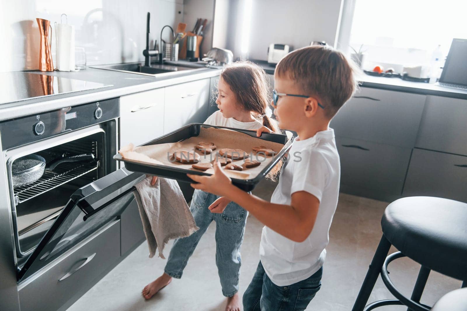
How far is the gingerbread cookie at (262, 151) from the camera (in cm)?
104.6
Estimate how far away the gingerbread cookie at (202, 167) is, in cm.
85.8
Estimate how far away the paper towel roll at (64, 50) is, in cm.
183.7
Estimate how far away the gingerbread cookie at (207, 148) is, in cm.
106.7
